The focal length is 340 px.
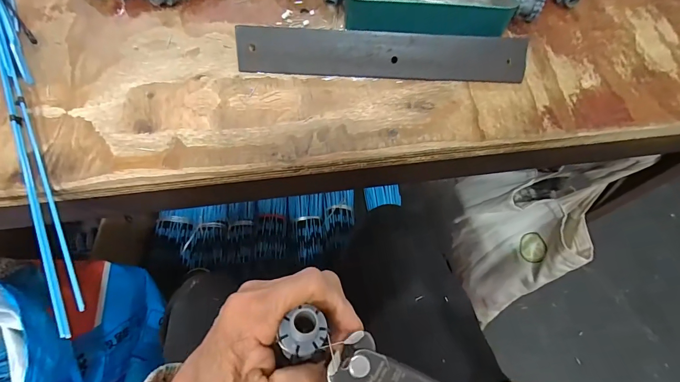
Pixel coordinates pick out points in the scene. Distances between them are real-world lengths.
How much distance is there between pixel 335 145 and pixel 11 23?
318 millimetres

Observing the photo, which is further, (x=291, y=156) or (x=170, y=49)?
(x=170, y=49)

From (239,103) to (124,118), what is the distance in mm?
91

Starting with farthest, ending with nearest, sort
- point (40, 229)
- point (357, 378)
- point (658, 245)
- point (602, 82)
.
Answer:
point (658, 245) → point (602, 82) → point (40, 229) → point (357, 378)

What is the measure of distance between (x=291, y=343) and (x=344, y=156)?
145mm

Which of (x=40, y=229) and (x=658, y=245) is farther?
(x=658, y=245)

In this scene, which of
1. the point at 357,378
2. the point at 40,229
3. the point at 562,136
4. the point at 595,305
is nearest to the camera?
the point at 357,378

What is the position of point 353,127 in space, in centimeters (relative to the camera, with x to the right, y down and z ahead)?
(1.1, -5.2, 28.0)

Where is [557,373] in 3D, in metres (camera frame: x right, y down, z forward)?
(0.603, 0.507, 0.951)

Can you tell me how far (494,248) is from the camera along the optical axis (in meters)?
0.628

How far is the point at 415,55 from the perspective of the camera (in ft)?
0.978

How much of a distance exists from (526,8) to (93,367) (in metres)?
0.664

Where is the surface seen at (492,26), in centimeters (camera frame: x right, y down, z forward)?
(13.9, -15.1, 31.4)

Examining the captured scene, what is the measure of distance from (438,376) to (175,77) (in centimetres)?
36.1

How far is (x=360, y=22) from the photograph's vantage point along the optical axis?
1.061 ft

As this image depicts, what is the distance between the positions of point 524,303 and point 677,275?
0.572 meters

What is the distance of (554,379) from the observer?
948 mm

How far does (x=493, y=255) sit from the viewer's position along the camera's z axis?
0.633m

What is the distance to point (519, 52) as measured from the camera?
300mm

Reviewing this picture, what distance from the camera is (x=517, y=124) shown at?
0.941 ft

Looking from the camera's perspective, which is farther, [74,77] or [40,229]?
[74,77]

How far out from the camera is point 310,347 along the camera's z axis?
0.171m

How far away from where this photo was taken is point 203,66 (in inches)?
12.02
